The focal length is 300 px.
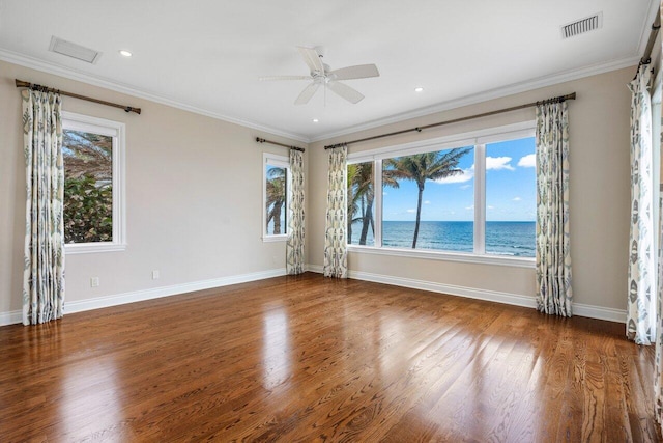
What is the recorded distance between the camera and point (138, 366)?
242cm

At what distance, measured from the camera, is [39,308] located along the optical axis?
133 inches

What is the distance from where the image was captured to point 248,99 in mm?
4523

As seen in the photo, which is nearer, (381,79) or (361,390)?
(361,390)

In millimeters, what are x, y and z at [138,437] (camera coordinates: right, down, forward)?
(-1038, 1157, 1620)

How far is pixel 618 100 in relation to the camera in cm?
342

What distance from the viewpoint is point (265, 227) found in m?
5.96

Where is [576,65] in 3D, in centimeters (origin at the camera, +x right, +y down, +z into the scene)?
(285, -181, 351)

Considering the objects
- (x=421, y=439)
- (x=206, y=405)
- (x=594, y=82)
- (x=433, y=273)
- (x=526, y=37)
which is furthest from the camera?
(x=433, y=273)

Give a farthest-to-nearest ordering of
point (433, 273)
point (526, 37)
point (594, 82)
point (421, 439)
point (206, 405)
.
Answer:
1. point (433, 273)
2. point (594, 82)
3. point (526, 37)
4. point (206, 405)
5. point (421, 439)

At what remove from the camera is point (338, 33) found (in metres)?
2.90

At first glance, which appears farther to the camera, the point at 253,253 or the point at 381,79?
the point at 253,253

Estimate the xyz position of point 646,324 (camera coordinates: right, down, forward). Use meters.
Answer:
(2.94, 0.95, 2.81)

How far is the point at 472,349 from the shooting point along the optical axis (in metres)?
2.75

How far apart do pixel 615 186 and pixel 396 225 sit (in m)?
2.97

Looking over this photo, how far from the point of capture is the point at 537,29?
2830 millimetres

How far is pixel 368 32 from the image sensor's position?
288 cm

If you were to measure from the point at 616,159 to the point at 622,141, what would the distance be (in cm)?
20

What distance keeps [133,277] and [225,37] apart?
3.38 metres

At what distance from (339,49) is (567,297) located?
3884mm

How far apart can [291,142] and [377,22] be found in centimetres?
392

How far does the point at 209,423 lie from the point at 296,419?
19.6 inches

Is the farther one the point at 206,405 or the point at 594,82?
the point at 594,82
